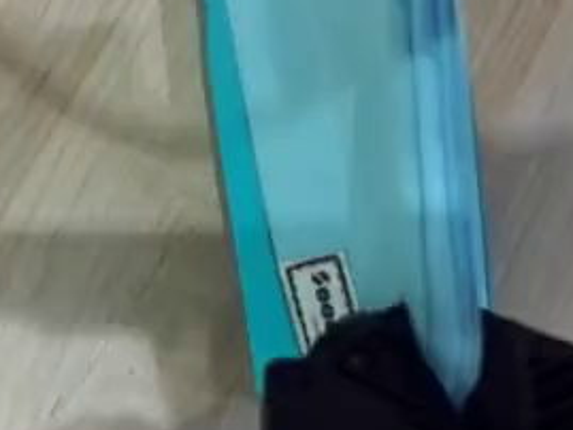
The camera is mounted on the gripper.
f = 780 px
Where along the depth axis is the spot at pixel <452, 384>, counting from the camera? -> around 6.7 in
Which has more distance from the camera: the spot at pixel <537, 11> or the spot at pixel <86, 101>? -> the spot at pixel <537, 11>
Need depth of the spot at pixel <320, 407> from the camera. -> around 5.9 in
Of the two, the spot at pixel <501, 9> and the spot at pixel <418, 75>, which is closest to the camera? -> the spot at pixel <418, 75>
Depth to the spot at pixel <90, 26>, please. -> around 10.4 in
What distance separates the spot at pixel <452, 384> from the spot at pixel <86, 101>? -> around 6.1 in
